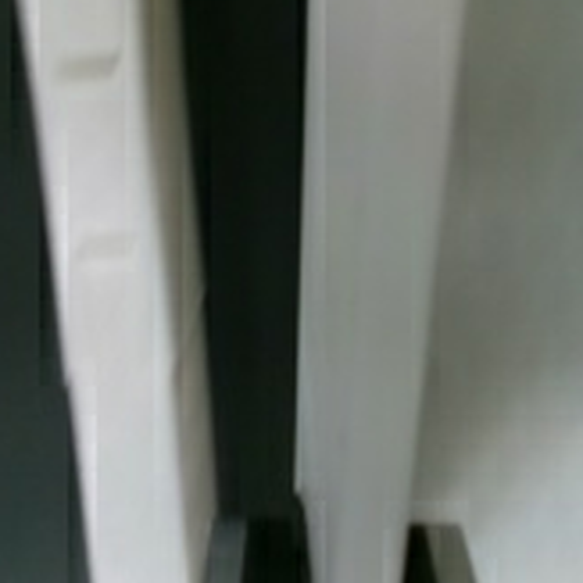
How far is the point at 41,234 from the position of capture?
14.1 cm

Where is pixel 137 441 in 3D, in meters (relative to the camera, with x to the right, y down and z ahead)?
(-0.031, 0.017, 0.115)

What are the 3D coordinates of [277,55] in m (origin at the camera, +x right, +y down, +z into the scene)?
(-0.003, -0.031, 0.130)

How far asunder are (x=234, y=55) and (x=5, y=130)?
0.057 m

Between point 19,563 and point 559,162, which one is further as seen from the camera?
point 19,563

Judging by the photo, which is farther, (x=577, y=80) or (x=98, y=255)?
(x=98, y=255)

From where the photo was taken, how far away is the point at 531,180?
91mm

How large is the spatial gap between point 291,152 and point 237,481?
0.166 ft

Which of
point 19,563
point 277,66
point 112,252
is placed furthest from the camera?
point 19,563

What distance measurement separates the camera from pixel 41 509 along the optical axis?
0.154m

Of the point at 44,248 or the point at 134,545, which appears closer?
the point at 134,545

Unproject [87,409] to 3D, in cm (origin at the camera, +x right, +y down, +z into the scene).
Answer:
(-4.1, 1.3, 11.5)

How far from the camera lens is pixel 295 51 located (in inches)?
5.08

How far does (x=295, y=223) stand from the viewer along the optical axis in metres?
0.136

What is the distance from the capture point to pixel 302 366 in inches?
5.53

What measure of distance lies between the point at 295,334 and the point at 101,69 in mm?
59

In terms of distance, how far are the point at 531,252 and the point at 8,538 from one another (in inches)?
5.45

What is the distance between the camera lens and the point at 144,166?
0.348ft

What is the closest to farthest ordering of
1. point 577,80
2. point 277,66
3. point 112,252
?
point 577,80 < point 112,252 < point 277,66

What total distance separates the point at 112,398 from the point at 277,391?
4.3 cm

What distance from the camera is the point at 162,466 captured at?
0.382 ft

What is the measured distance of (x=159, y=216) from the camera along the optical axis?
0.358 feet

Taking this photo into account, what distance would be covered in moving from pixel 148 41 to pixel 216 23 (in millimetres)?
26
